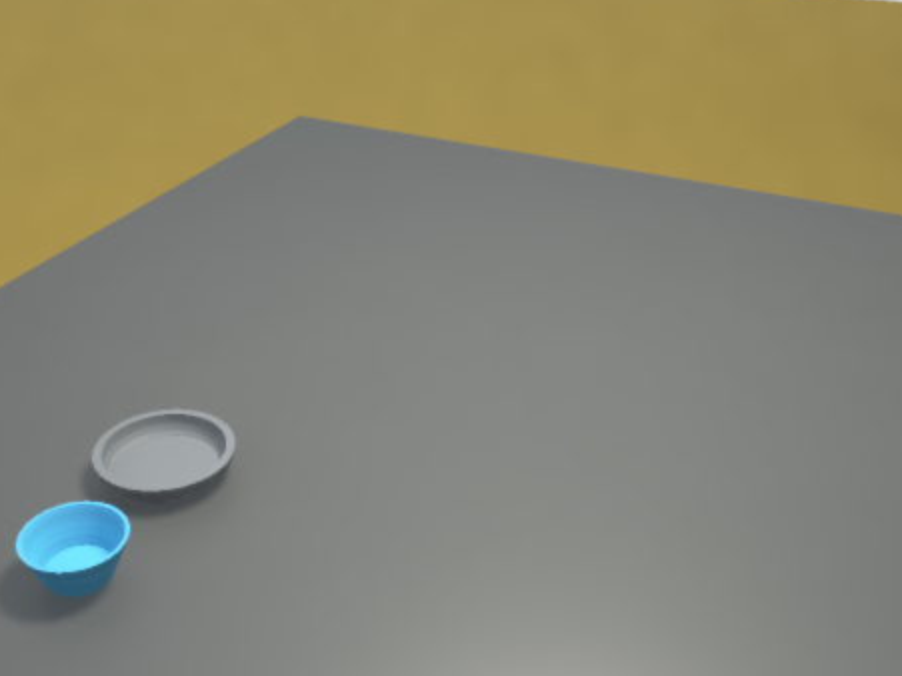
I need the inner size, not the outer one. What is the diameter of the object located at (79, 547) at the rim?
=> approx. 0.052 m
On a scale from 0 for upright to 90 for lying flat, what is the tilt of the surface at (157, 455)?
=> approx. 90°
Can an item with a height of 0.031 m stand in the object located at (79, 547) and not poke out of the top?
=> nope
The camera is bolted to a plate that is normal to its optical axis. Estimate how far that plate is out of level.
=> approx. 60°
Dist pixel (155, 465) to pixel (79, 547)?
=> approx. 0.078 m
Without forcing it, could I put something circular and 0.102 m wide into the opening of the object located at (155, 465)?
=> nope
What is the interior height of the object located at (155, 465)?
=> approx. 0.012 m
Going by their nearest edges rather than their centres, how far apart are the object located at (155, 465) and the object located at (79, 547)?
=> approx. 0.027 m
